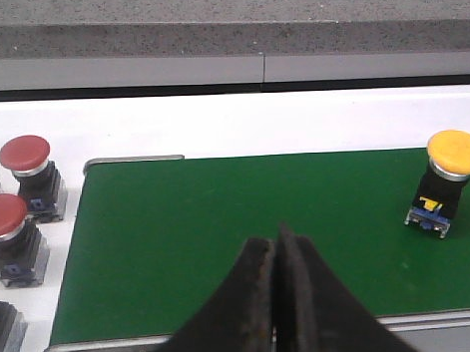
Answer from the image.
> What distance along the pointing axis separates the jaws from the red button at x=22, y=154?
I'd say 0.275 m.
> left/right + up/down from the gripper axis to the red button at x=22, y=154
To center the red button at x=22, y=154 on the tool axis, the gripper moves 0.196 m to the left and 0.063 m down.
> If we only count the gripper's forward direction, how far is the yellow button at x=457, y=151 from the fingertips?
About 0.212 m along the axis.
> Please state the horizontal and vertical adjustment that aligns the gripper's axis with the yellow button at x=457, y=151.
You'd move 0.125 m to the right and 0.039 m down.
